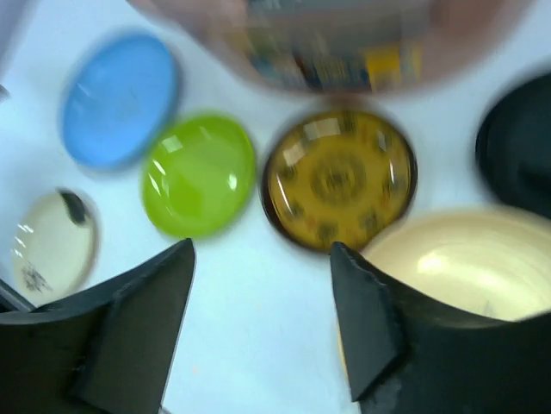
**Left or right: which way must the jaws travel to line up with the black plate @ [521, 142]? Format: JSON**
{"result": "right"}

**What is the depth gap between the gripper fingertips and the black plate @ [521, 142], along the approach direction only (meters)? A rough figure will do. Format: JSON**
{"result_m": 0.14}

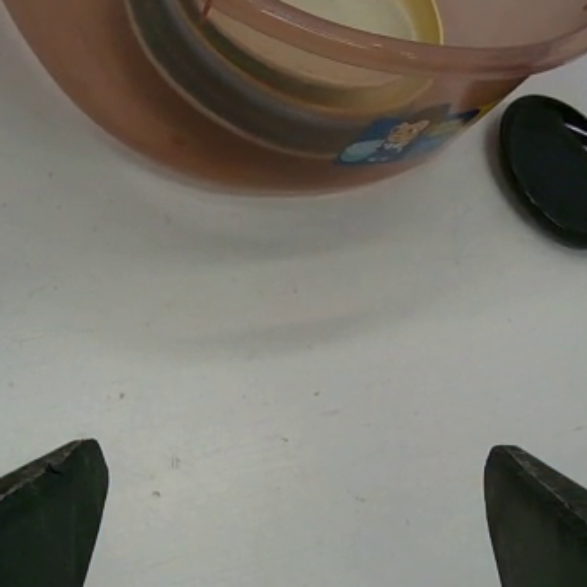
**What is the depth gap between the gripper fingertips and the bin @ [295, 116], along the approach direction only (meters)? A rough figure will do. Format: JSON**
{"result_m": 0.28}

